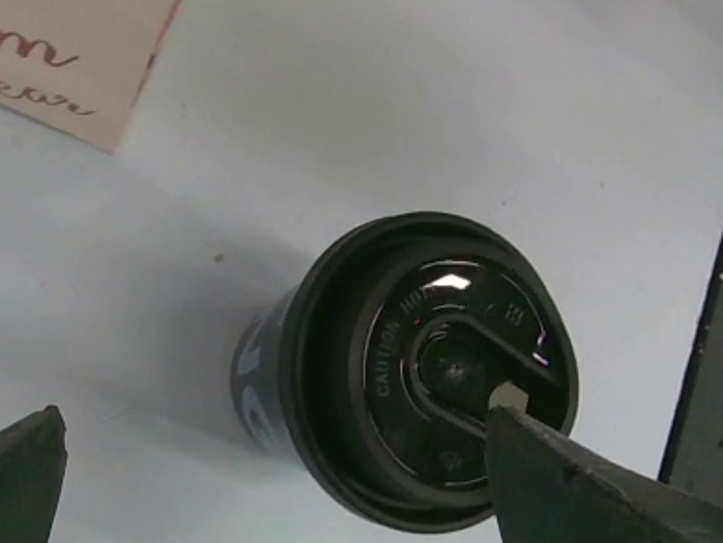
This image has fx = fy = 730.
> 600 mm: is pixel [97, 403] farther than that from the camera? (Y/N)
N
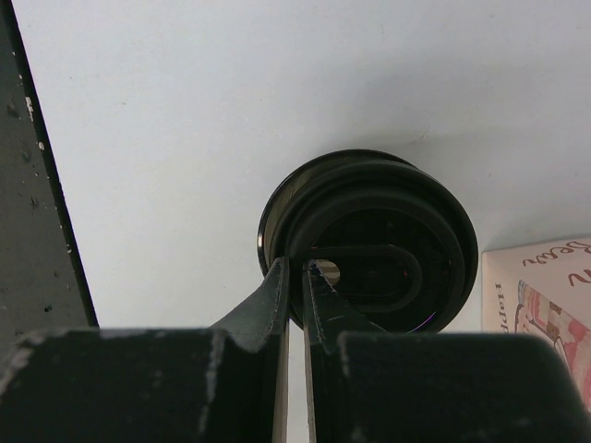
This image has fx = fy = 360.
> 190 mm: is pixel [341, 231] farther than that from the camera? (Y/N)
N
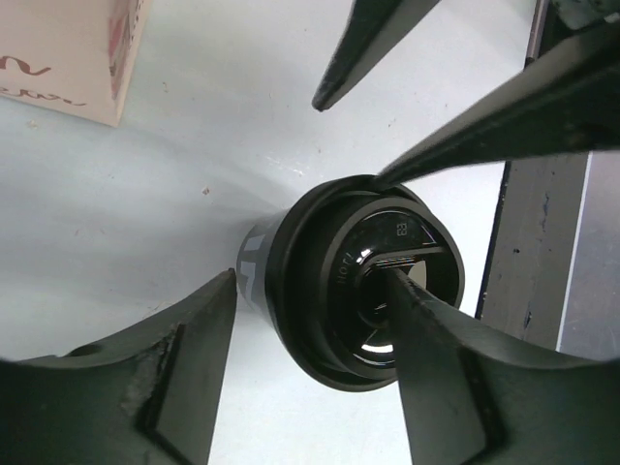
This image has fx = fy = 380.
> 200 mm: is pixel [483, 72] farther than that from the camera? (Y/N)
Y
